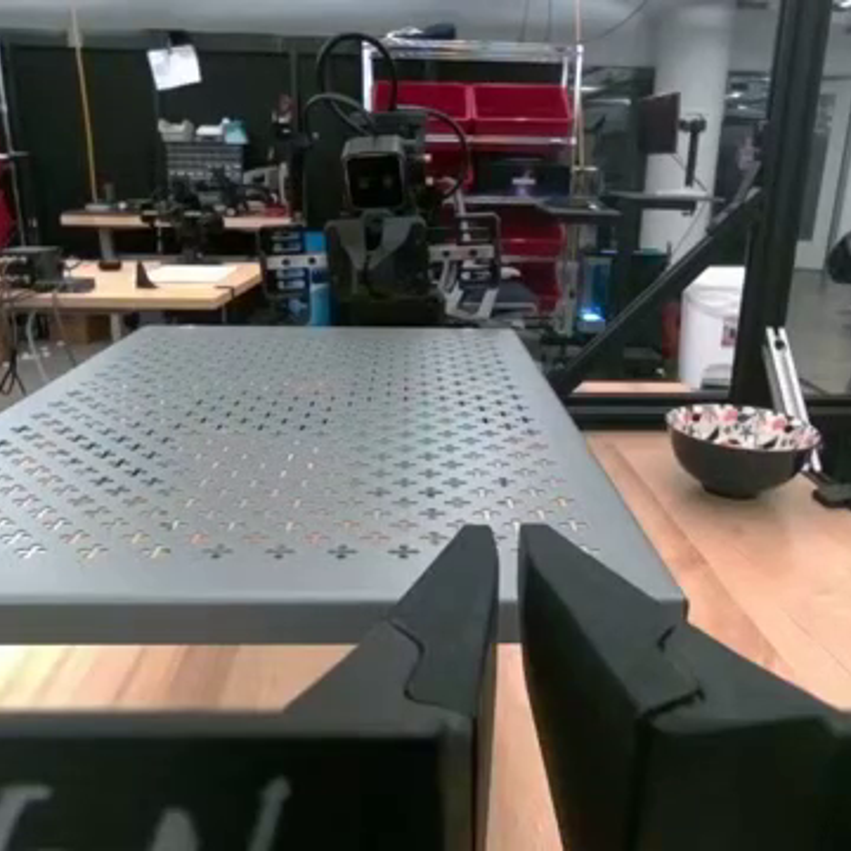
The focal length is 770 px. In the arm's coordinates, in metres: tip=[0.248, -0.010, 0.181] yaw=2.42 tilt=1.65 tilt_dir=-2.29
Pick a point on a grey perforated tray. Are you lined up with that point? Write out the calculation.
Grey perforated tray: pixel (216, 495)
Spot straight below the gripper: (495, 818)
Error right in the image ≈ -0.078 m
Error up in the image ≈ 0.118 m
Image right, in the arm's axes = (cos(yaw), sin(yaw)) = (cos(2.42), sin(2.42)) = (-0.751, 0.661)
Image up, in the arm's axes = (-sin(yaw), cos(yaw)) = (-0.661, -0.751)
Move = error right · image right + error up · image up = -0.078 · (-0.751, 0.661) + 0.118 · (-0.661, -0.751) = (-0.019, -0.140) m
New position = tip + move = (0.248, -0.010) + (-0.019, -0.140) = (0.229, -0.150) m
Distance to move = √((-0.019)² + (-0.140)²) = 0.141 m
Lined up (within 0.02 m)? 0.141 ≥ 0.02, so no
